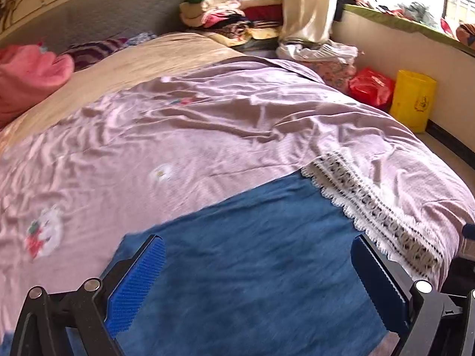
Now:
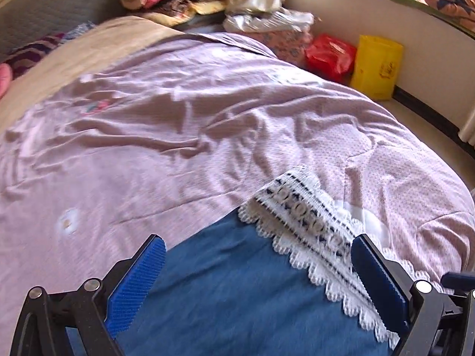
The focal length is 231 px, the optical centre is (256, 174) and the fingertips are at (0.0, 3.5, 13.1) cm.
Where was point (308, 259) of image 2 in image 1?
[343, 202]
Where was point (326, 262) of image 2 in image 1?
[355, 205]
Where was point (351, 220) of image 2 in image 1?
[373, 184]
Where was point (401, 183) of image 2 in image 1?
[412, 175]
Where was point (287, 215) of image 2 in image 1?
[331, 174]
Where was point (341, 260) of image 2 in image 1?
[365, 206]
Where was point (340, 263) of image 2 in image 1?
[364, 208]
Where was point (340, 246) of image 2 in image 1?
[364, 196]
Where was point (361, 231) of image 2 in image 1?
[378, 194]
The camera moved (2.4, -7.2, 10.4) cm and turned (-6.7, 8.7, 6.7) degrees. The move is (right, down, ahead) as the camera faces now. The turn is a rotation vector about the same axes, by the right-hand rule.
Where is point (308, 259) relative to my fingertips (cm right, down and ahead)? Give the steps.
In image 1: (343, 202)
Lens distortion: small
Corrected for the turn = (343, 202) rotated by (6.7, -8.7, -6.7) degrees = (306, 166)
Parallax in y = 166 - 259 = -93 px
Pixels from centre = 166 - 174 = -8 px
Depth = (focal length * move down - pixels from centre * move ahead) / parallax = (231 * (-7.2) - (-8) * 10.4) / (-93) = (-1663.2 - (-83.2)) / (-93) = -1580 / (-93) = 17.0 cm
Right of the camera ~ 4.1 cm
Down from the camera ~ 6.7 cm
From the fingertips = (right, down, depth) - fingertips = (4.1, 6.7, 17.0) - (0.0, 3.5, 13.1) = (4.1, 3.2, 3.9) cm
Between the fingers? no
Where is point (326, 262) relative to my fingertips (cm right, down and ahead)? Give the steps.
In image 1: (355, 205)
Lens distortion: large, but it mostly cancels out here
Corrected for the turn = (355, 205) rotated by (6.7, -8.7, -6.7) degrees = (317, 168)
Parallax in y = 168 - 262 = -94 px
Pixels from centre = 168 - 174 = -6 px
Depth = (focal length * move down - pixels from centre * move ahead) / parallax = (231 * (-7.2) - (-6) * 10.4) / (-94) = (-1663.2 - (-62.4)) / (-94) = -1600.8 / (-94) = 17.0 cm
Right of the camera ~ 5.7 cm
Down from the camera ~ 7.1 cm
From the fingertips = (right, down, depth) - fingertips = (5.7, 7.1, 17.0) - (0.0, 3.5, 13.1) = (5.7, 3.6, 3.9) cm
Between the fingers? no
